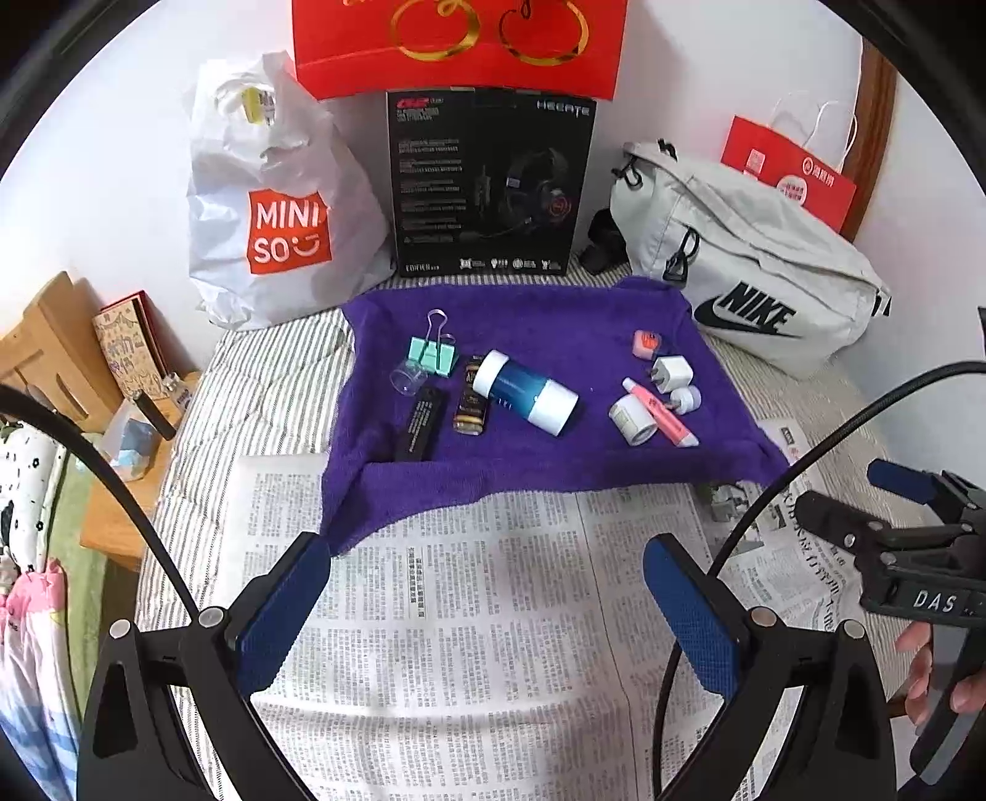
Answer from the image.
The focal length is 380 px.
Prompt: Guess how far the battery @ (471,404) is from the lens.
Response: Somewhere near 29.8 centimetres.

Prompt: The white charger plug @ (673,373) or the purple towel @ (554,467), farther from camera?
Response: I'd go with the white charger plug.

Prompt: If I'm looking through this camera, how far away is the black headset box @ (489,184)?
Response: The camera is 34.2 centimetres from the black headset box @ (489,184).

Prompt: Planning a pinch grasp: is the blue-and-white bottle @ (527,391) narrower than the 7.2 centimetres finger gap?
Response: Yes.

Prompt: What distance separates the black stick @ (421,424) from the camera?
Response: It's 28.1 centimetres away.

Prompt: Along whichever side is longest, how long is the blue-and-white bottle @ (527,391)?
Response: It comes to about 7.6 centimetres.

